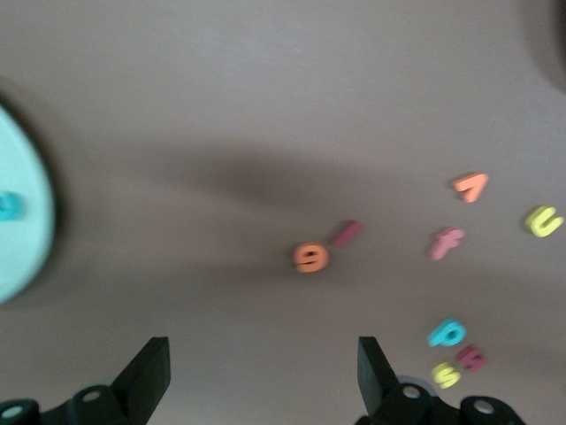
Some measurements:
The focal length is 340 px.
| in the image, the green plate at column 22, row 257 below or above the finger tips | above |
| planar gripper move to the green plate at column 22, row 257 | 196 millimetres left and 21 millimetres up |
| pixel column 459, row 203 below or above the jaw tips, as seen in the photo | above |
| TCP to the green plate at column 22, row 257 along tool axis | 103 millimetres |
